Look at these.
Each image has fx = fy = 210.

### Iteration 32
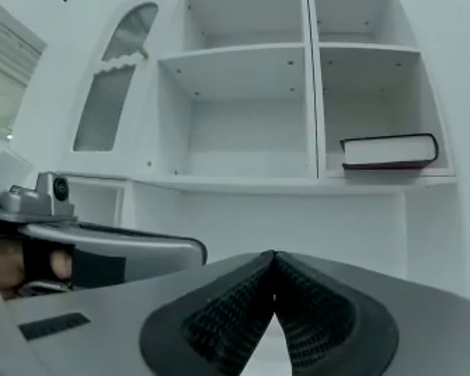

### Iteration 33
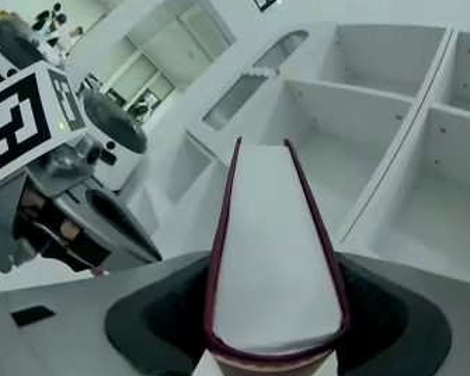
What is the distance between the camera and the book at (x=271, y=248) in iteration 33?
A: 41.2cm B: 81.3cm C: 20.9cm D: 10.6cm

D

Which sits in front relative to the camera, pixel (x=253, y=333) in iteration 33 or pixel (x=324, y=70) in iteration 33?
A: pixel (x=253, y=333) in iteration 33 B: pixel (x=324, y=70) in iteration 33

A

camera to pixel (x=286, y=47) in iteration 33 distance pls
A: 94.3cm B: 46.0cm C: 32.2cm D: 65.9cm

D

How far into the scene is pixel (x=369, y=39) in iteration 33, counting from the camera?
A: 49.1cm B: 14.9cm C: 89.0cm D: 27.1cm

A

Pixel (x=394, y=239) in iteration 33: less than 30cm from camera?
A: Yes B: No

B

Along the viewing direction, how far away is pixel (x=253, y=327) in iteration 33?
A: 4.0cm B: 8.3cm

B

